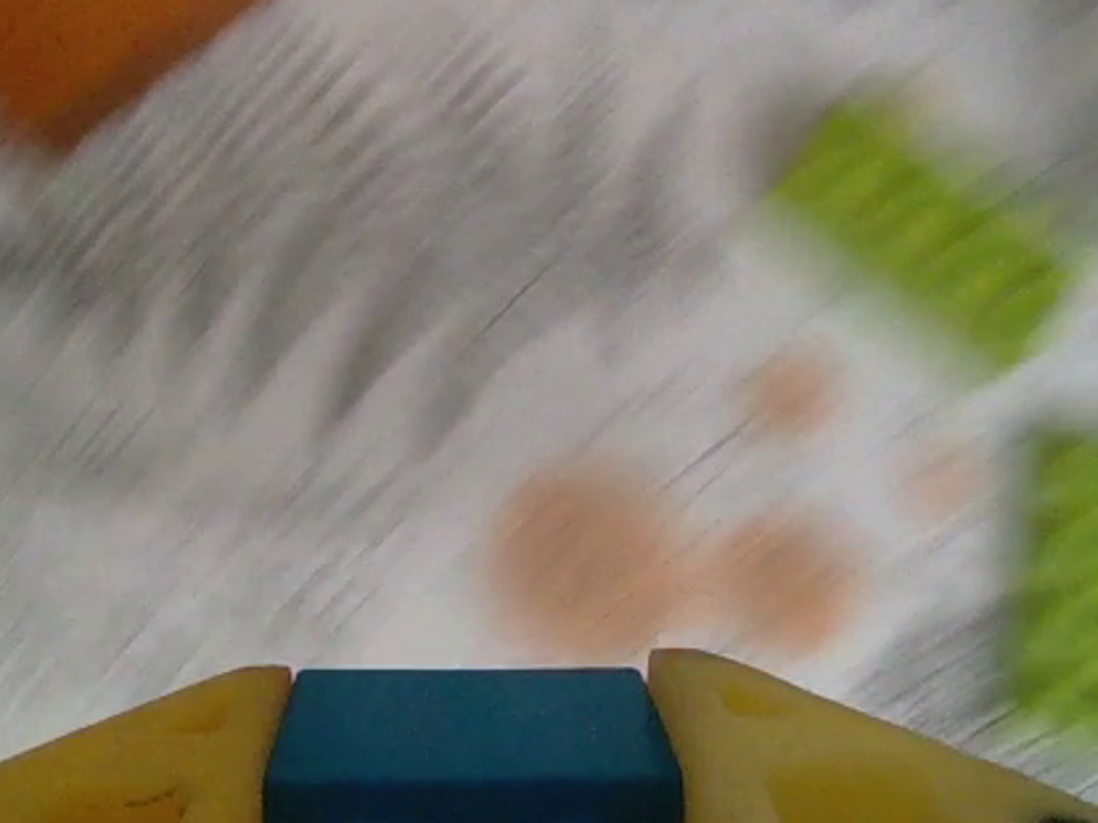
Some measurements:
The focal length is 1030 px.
closest between the lime green plastic brick at (885, 202) and the small blue plastic brick at (461, 819):
The small blue plastic brick.
max dimension of the lime green plastic brick at (885, 202):
65 mm.
